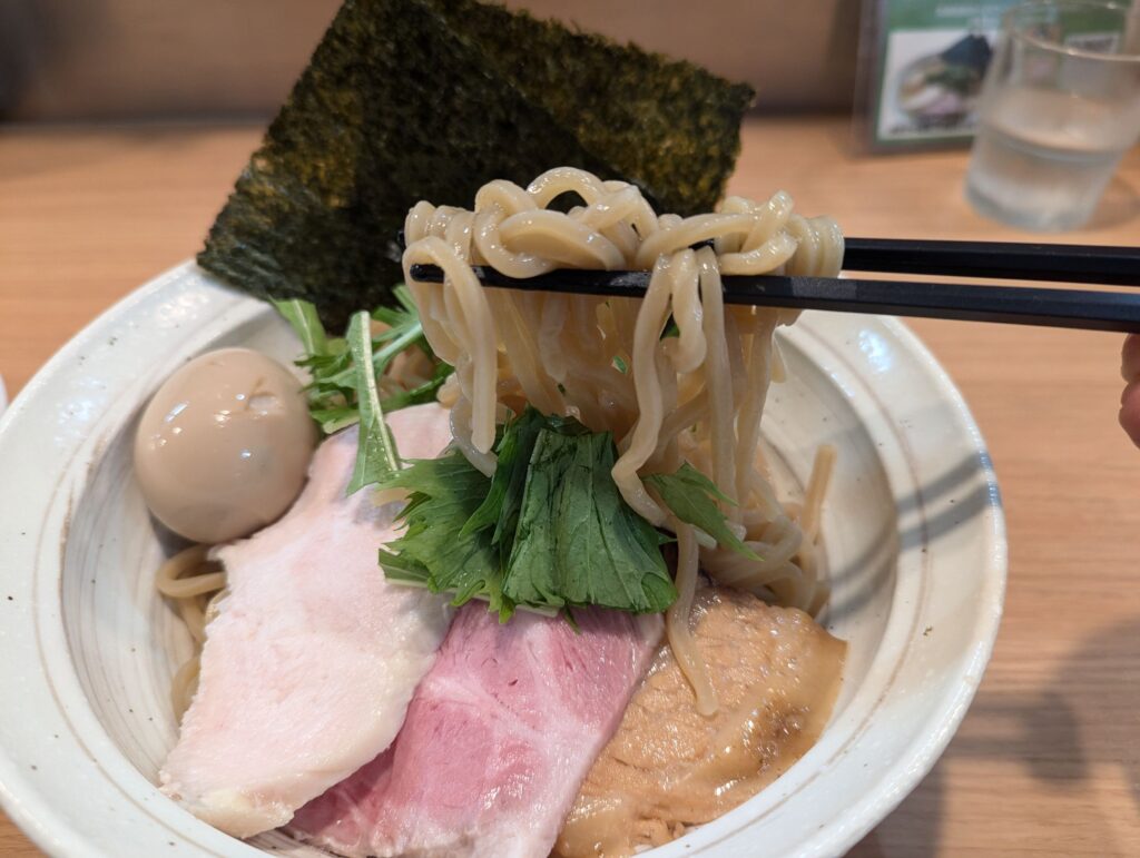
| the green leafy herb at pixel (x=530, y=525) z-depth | 26.2 cm |
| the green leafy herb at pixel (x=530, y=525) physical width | 4.6 cm |
